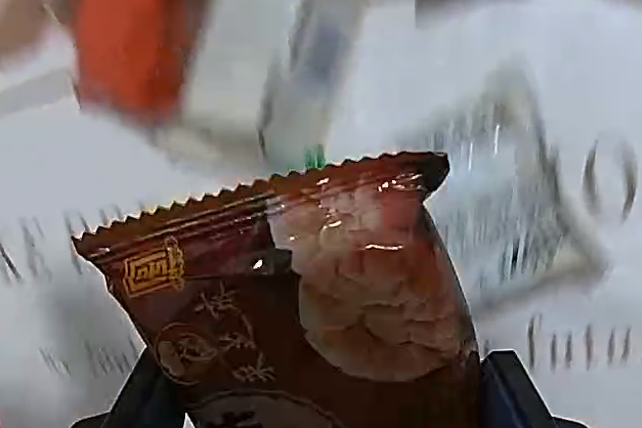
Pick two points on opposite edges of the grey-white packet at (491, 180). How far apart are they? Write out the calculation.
True span ≈ 7.4 cm
Edges: (463, 100), (530, 287)
Span in the image = √((530 - 463)² + (287 - 100)²) = 199 px
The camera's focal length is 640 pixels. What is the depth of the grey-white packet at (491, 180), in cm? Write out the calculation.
Depth = focal length · true span / span in the image = 640 · 7.4 / 199 = 23.8 cm
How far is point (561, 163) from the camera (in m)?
0.219
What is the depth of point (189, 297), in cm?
10.1
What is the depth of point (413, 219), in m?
0.103
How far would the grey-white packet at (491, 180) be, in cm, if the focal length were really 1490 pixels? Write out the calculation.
Depth = focal length · true span / span in the image = 1490 · 7.4 / 199 = 55.4 cm
